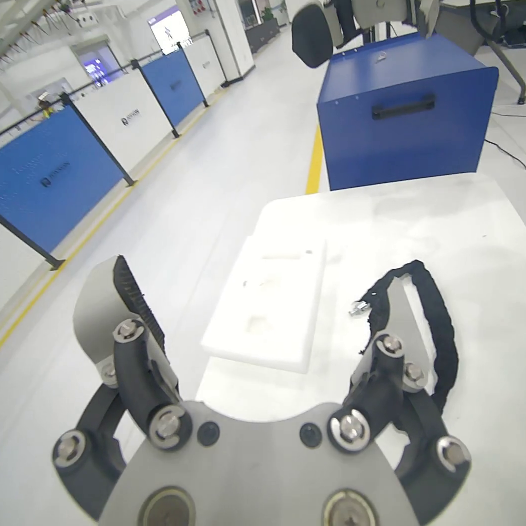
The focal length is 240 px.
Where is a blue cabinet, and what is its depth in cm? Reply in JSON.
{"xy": [405, 112], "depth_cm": 55.6}
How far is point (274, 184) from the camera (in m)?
2.027
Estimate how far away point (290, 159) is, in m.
2.223
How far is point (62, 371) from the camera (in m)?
1.361
